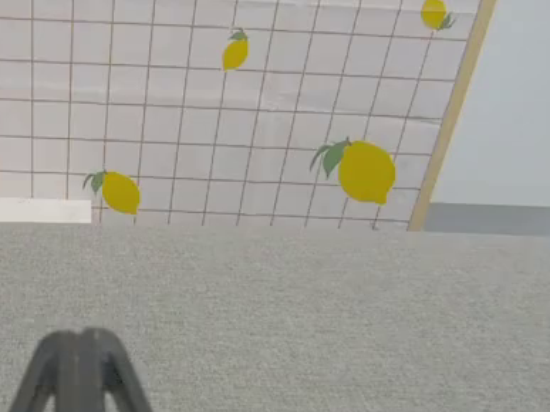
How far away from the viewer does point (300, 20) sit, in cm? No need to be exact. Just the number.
92

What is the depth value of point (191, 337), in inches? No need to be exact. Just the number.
14

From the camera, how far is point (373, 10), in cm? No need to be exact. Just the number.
94

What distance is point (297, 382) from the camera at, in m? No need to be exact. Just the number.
0.33

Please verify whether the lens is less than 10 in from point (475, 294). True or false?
False.

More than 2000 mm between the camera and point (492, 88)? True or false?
False.

